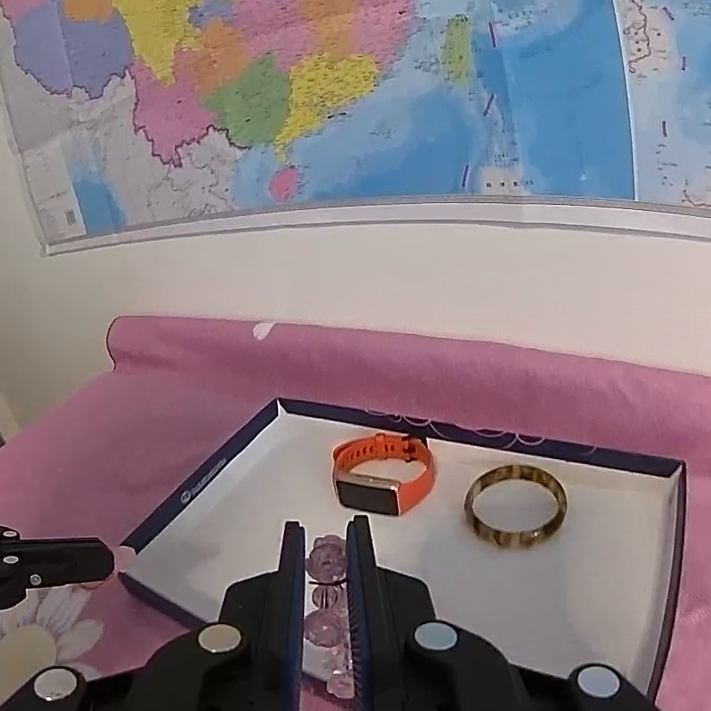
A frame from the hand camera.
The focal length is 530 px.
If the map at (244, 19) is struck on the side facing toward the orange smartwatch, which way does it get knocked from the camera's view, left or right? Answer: left
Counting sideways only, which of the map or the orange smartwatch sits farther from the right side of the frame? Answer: the map
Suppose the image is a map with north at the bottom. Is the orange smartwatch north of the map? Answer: yes
